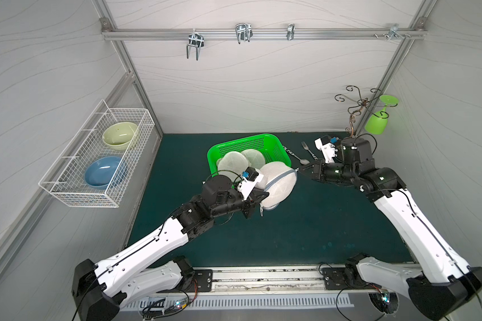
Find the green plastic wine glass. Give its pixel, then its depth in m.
(377, 123), 0.972 m
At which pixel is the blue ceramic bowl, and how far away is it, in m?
(98, 174), 0.658 m
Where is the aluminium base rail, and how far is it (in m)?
(192, 281), 0.743 m
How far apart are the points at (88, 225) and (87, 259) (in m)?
0.366
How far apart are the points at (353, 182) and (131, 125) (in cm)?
73.9
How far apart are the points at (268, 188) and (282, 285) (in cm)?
37.6
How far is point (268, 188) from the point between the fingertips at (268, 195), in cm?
3.0
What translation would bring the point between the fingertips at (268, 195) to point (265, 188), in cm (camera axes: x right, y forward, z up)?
-1.2, -1.5, 2.5
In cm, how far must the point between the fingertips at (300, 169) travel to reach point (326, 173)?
11.2
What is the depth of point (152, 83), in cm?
100.2
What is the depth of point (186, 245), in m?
0.515
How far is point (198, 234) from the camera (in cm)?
52.2
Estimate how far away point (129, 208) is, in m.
0.952
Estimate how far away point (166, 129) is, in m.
1.234
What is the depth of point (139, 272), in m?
0.449
